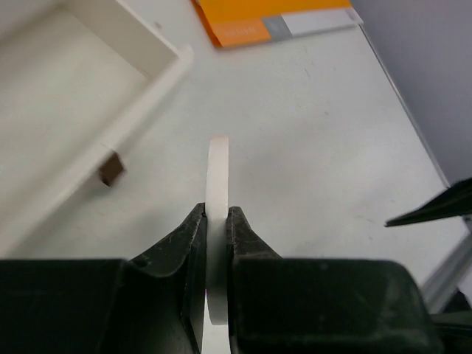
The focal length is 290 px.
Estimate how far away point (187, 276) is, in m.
0.06
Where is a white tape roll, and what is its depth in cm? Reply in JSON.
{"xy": [218, 155], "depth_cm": 14.3}
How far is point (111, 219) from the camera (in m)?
0.28
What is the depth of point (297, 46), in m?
0.45
